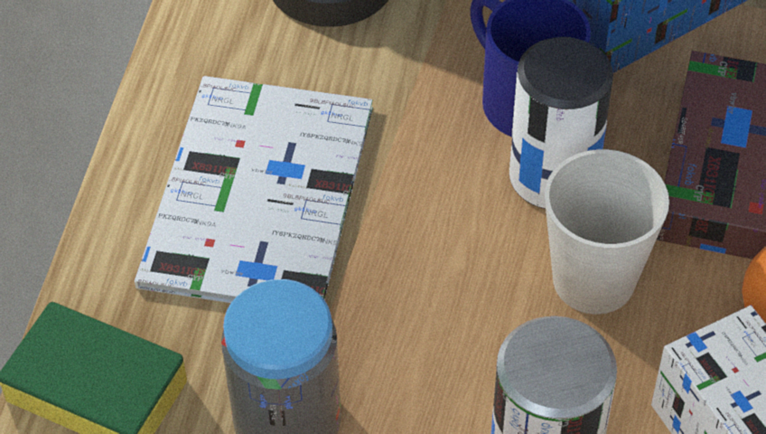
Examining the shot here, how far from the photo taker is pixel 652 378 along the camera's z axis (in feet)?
3.91

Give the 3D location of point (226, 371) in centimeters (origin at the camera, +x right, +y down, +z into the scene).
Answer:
(-9.9, 9.7, 109.7)

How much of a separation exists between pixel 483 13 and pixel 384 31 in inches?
3.23

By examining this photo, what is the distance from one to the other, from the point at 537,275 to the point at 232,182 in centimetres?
23.5

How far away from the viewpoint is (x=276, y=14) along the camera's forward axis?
1.40 meters

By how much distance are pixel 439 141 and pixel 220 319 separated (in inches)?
8.83

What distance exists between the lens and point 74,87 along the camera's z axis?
5.753 ft

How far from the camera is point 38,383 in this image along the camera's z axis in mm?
1156

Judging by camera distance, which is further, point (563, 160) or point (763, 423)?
point (563, 160)

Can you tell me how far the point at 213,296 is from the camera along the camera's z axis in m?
1.23

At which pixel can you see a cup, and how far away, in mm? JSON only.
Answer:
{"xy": [605, 215], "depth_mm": 1228}

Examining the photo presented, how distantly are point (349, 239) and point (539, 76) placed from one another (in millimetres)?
188

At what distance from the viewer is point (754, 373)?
1.10 meters

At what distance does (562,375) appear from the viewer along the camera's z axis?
1.06 meters

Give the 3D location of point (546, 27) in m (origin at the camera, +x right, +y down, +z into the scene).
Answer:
(0.125, -0.144, 1.321)

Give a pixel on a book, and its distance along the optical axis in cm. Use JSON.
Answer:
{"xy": [256, 191], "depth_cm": 128.0}

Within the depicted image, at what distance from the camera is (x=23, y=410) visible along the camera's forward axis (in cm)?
118.1

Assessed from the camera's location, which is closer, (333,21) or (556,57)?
(556,57)
